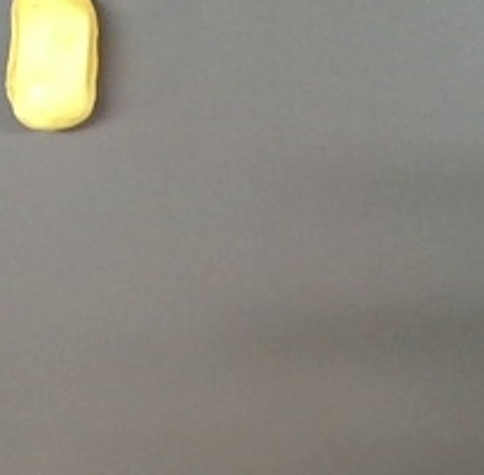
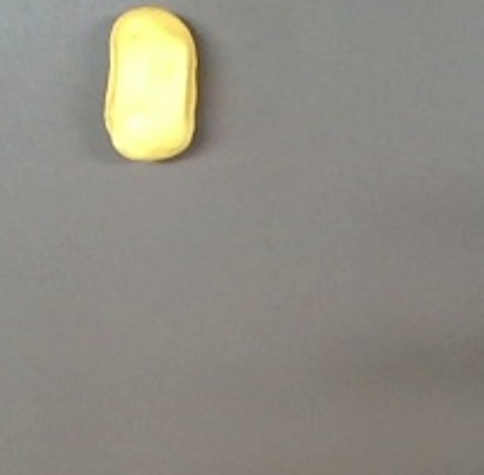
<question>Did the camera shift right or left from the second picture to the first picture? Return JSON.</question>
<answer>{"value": "right"}</answer>
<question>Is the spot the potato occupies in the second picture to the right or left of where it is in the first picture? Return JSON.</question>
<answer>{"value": "right"}</answer>
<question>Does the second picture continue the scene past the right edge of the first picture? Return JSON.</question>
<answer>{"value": "no"}</answer>
